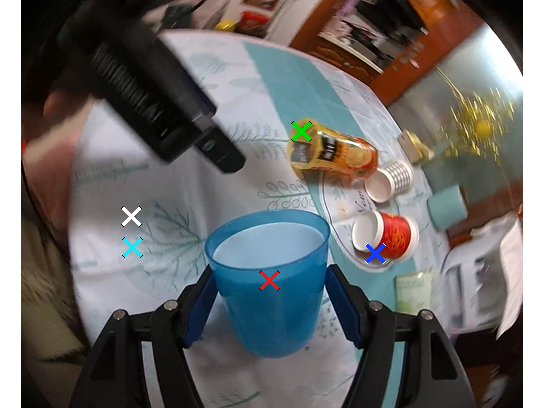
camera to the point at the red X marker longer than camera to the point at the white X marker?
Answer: no
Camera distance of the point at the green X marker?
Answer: approximately 23.2 centimetres
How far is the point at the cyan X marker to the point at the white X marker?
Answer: approximately 2.9 centimetres
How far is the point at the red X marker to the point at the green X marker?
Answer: approximately 20.6 centimetres
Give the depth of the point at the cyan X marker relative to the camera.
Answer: approximately 13.5 centimetres
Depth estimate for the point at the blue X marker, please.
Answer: approximately 22.1 centimetres
